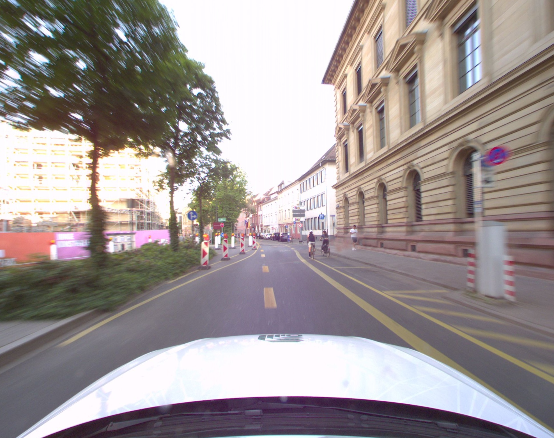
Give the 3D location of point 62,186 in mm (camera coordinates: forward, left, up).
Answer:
(45305, 35439, 5284)

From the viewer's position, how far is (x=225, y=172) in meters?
19.9

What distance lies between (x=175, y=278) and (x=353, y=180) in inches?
651

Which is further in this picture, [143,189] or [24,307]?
[143,189]

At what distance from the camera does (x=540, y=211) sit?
736 cm

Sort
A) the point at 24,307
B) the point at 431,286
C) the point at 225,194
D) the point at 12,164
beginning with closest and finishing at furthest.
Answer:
the point at 24,307 → the point at 431,286 → the point at 225,194 → the point at 12,164

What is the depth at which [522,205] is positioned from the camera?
786 cm

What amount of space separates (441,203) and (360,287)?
6.47m

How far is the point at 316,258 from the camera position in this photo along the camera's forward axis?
15553mm

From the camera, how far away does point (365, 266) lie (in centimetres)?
1181

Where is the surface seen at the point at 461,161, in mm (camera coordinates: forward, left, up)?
(10686, -7185, 2167)

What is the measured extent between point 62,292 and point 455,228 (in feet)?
40.2

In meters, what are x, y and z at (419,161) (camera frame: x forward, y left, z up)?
(12.83, -6.66, 2.62)

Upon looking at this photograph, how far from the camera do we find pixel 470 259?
6.55 meters

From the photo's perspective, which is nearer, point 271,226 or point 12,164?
point 12,164

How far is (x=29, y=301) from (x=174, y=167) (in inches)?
358

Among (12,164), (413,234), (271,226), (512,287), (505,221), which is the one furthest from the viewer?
(271,226)

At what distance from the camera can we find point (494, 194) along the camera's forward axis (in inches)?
346

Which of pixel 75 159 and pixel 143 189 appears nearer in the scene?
pixel 75 159

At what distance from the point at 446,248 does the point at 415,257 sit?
7.27 feet

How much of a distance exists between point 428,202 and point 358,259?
4227mm

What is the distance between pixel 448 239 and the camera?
34.6ft

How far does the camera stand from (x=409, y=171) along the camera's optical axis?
13817 millimetres
